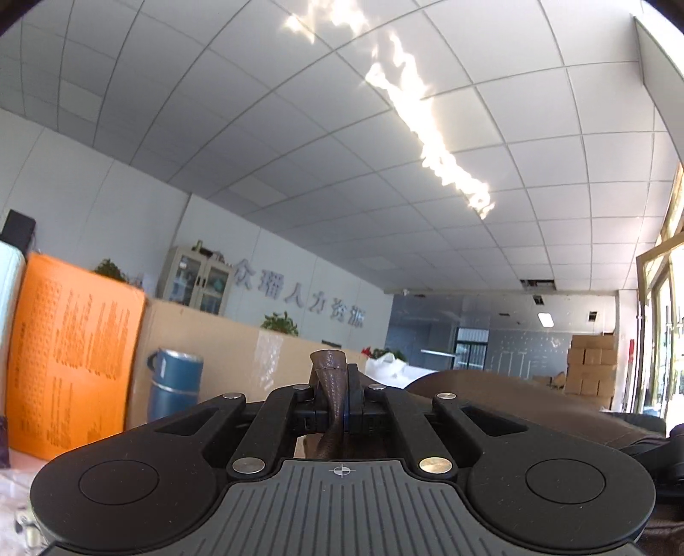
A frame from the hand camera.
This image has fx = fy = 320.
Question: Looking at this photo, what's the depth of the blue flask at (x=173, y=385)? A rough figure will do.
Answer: 32 centimetres

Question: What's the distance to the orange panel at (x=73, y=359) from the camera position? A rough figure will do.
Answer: 29 centimetres

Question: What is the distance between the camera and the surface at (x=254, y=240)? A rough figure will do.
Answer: 413 centimetres

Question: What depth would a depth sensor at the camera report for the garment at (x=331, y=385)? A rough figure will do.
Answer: 11 centimetres

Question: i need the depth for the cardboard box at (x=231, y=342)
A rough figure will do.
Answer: 45 centimetres

